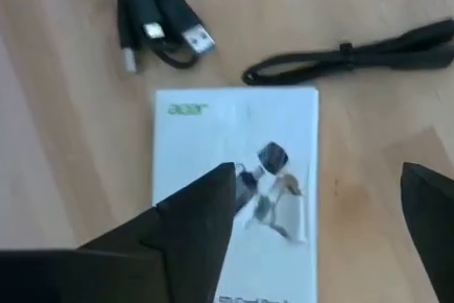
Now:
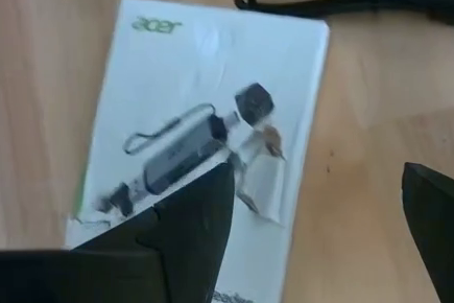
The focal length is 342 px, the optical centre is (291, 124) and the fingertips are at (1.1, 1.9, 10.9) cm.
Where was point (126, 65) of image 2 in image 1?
[169, 143]
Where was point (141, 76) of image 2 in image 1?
[182, 151]
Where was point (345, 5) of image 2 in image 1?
[328, 69]
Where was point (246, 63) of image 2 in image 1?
[261, 128]
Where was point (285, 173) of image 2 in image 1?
[305, 206]
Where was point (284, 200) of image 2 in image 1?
[308, 226]
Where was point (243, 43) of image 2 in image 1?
[255, 113]
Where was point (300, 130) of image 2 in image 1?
[310, 171]
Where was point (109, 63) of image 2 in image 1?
[155, 146]
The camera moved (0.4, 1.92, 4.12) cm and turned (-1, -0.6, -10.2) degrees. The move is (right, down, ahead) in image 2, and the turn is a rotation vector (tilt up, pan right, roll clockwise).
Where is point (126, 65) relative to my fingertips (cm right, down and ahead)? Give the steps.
In image 1: (169, 143)
Lens distortion: small
With the camera's turn undone = (169, 143) rotated by (1, 0.6, 10.2) degrees = (172, 115)
Parallax in y = 115 - 65 = 50 px
Pixels from centre = 115 - 124 = -9 px
Depth = (focal length · move down - pixels from centre · move ahead) / parallax = (342 · 1.92 - (-9) · 4.12) / 50 = (656.64 - (-37.08)) / 50 = 693.72 / 50 = 13.9 cm
Right of the camera = (x - centre x) · depth / focal length = (126 - 291) · 13.9 / 342 = -6.7 cm
Down from the camera = (y - centre y) · depth / focal length = (65 - 124) · 13.9 / 342 = -2.4 cm
From the fingertips = (right, down, depth) - fingertips = (-6.7, -2.4, 13.9) - (1.1, 1.9, 10.9) = (-7.8, -4.3, 3.0) cm
Between the fingers? no
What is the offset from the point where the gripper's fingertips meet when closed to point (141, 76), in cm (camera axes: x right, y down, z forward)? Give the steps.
In image 1: (182, 151)
Lens distortion: small
With the camera's turn undone = (182, 151) rotated by (1, 0.6, 10.2) degrees = (183, 126)
Parallax in y = 126 - 76 = 50 px
Pixels from centre = 126 - 124 = 2 px
Depth = (focal length · move down - pixels from centre · move ahead) / parallax = (342 · 1.92 - 2 · 4.12) / 50 = (656.64 - 8.24) / 50 = 648.4 / 50 = 13.0 cm
Right of the camera = (x - centre x) · depth / focal length = (141 - 291) · 13.0 / 342 = -5.7 cm
Down from the camera = (y - centre y) · depth / focal length = (76 - 124) · 13.0 / 342 = -1.8 cm
From the fingertips = (right, down, depth) - fingertips = (-5.7, -1.8, 13.0) - (1.1, 1.9, 10.9) = (-6.8, -3.7, 2.1) cm
Between the fingers? no
